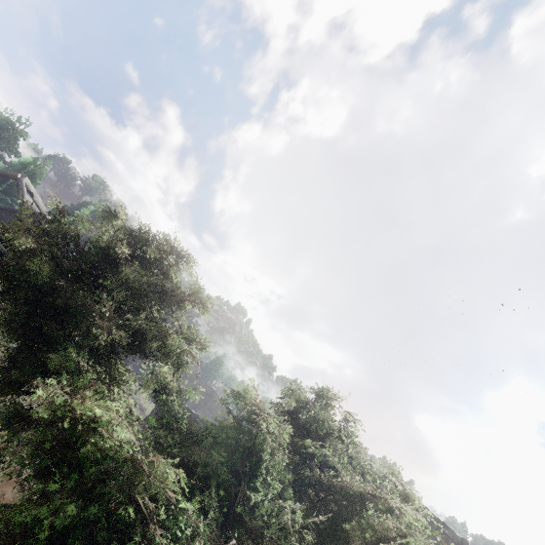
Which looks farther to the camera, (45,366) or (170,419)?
(45,366)

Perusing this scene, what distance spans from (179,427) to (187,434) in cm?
25

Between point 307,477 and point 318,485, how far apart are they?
1.05 feet

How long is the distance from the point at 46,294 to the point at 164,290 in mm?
3408

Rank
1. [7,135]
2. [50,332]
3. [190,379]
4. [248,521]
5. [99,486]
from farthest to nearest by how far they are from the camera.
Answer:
[190,379] → [7,135] → [50,332] → [248,521] → [99,486]

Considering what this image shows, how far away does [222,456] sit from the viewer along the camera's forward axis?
4.77 metres

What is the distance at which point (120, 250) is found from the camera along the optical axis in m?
9.11

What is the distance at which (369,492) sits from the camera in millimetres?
6455

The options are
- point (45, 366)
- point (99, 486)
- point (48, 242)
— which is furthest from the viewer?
point (48, 242)

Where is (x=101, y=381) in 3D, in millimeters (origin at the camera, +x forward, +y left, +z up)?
(7944, 4408, -2804)

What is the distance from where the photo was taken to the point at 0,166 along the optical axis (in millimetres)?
24777

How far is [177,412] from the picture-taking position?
5.07 meters

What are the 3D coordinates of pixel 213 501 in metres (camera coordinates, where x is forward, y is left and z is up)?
(3.92, 0.75, -2.85)

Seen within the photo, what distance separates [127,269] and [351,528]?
8063mm

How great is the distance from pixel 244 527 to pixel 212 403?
148 feet

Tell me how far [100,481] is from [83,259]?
9.26 m

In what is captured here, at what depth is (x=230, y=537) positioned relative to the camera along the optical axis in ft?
14.1

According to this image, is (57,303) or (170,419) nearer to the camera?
(170,419)

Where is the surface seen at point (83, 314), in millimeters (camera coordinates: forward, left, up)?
(7860, 4866, -1073)

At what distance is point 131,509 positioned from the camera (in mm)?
2913

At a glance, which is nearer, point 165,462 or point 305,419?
point 165,462

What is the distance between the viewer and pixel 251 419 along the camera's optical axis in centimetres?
532

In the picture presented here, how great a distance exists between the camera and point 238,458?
4.74m
